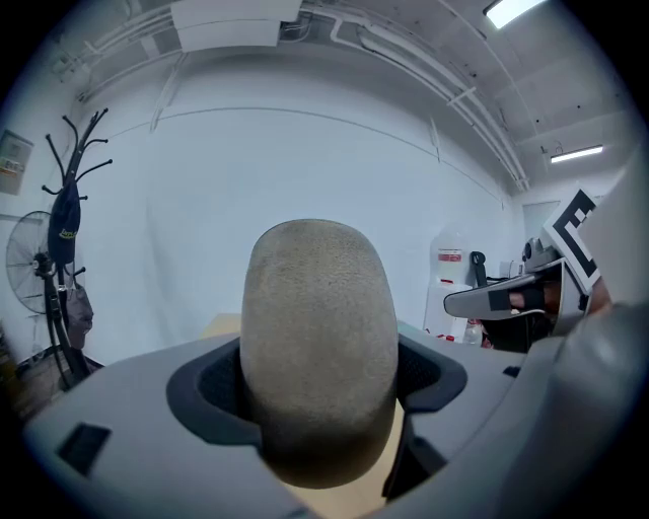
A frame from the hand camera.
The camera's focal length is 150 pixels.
- foreground pick, the surface at 280,126 vs the surface at 452,225: the surface at 280,126
- lens-to-surface at 426,222 distance: 4.1 feet
- distance from camera to the surface at 425,195: 4.0 feet
- nearer item, the surface at 423,152 vs the surface at 358,159: the surface at 358,159
- the surface at 452,225 / the surface at 358,159 distance: 3.2 feet
- the surface at 447,145 distance to camera: 4.4 feet
